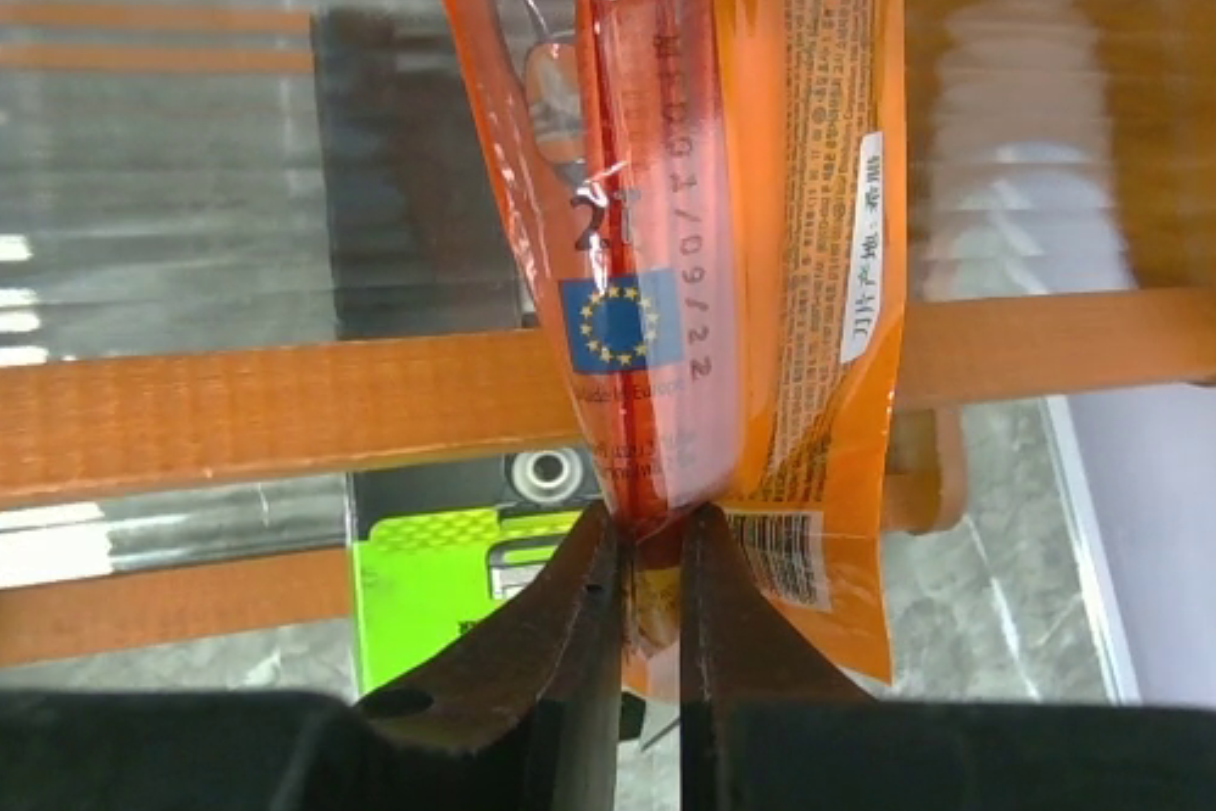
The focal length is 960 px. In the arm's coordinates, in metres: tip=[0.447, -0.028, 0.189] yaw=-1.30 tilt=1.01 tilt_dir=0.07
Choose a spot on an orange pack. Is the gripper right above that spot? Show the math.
Orange pack: at (673, 1)
Going straight down, the gripper lands at: (655, 527)
Offset right in the image: about -0.012 m
Offset up in the image: about 0.058 m
Image right, in the arm's axes = (cos(yaw), sin(yaw)) = (cos(-1.30), sin(-1.30)) = (0.267, -0.964)
Image up, in the arm's axes = (-sin(yaw), cos(yaw)) = (0.964, 0.267)
Move = offset right * image right + offset up * image up = -0.012 * (0.267, -0.964) + 0.058 * (0.964, 0.267) = (0.053, 0.027) m
Target = tip + move = (0.447, -0.028) + (0.053, 0.027) = (0.500, -0.001) m
Length of the move = sqrt(0.053^2 + 0.027^2) = 0.059 m
Lined up (within 0.02 m)? 0.059 >= 0.02, so no
